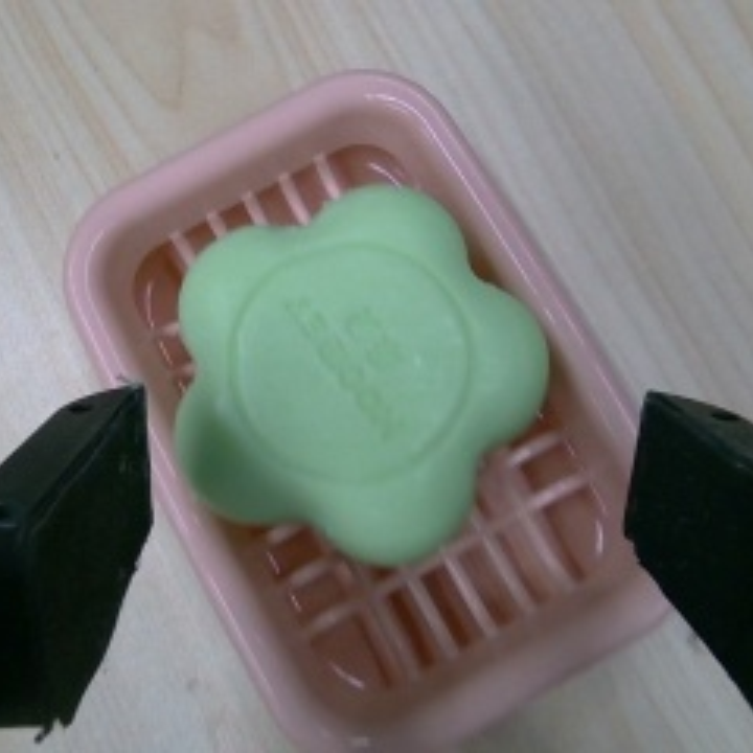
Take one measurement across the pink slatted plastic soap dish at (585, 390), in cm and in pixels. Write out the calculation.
Physical span: about 11.9 cm
Opposite edges: (226, 136), (526, 698)
Span in pixels = sqrt((526 - 226)^2 + (698 - 136)^2) = 637 px
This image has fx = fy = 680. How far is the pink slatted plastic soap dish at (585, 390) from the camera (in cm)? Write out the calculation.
Depth = focal length * physical span / span in pixels = 680 * 11.9 / 637 = 12.7 cm
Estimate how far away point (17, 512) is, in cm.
6.4
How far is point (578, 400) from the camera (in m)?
0.130
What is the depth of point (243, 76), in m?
0.172
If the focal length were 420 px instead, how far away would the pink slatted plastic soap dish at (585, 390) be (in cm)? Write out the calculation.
Depth = focal length * physical span / span in pixels = 420 * 11.9 / 637 = 7.8 cm
